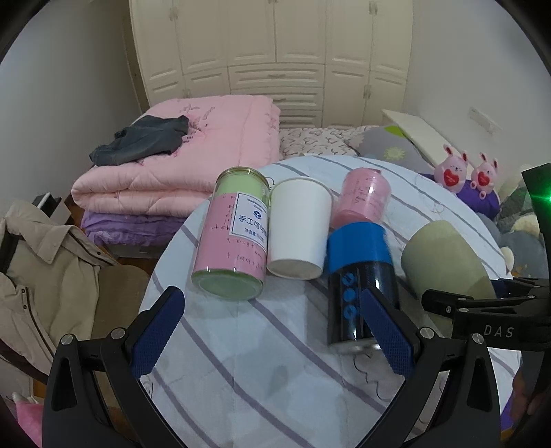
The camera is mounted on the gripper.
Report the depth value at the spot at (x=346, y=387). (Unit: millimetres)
~141 mm

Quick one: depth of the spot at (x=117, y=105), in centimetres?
~209 cm

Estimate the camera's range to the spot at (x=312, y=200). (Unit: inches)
~8 in

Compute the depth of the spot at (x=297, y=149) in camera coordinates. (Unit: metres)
~1.19 m

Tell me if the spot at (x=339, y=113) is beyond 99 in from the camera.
No

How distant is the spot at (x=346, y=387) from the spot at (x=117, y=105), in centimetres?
~355 cm

